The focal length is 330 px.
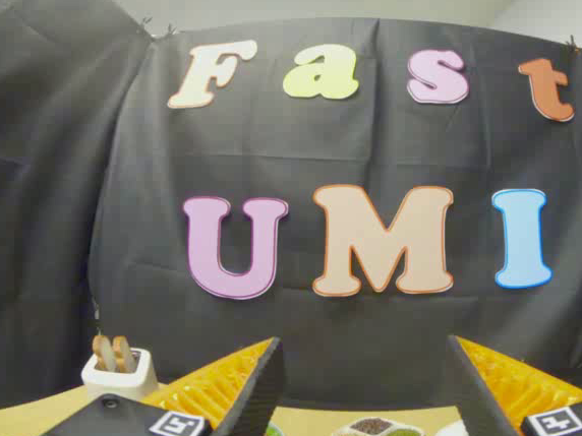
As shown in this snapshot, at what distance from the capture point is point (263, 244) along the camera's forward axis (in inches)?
34.76

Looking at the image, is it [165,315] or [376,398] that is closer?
[376,398]

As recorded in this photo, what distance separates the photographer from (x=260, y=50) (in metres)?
1.05

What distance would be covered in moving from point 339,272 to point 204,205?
17.31 inches

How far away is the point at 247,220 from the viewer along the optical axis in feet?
3.00

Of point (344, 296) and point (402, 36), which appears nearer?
point (344, 296)

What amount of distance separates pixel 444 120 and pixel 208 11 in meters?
2.18

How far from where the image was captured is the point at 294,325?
32.38 inches

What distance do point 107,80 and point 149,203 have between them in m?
0.66

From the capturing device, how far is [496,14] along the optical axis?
1.62m

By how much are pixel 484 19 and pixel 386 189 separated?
2.09 meters

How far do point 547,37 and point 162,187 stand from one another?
1.99 m

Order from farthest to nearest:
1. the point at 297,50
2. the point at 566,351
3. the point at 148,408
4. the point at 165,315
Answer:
the point at 297,50 > the point at 165,315 > the point at 566,351 > the point at 148,408

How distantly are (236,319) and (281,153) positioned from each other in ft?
1.76

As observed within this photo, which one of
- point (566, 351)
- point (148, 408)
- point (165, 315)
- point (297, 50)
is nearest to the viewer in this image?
point (148, 408)

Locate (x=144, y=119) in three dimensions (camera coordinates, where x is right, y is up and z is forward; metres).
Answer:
(-0.549, 0.392, 1.084)

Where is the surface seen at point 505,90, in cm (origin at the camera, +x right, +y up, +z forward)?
(64.7, 46.8, 81.5)

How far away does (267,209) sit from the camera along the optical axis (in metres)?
0.90

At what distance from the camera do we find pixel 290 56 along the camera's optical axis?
101.8 centimetres

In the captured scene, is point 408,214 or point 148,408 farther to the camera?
point 408,214

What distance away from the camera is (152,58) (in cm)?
116.9

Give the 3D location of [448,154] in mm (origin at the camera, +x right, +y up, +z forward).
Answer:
(425, 201, 826)

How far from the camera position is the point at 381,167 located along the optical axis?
34.00 inches
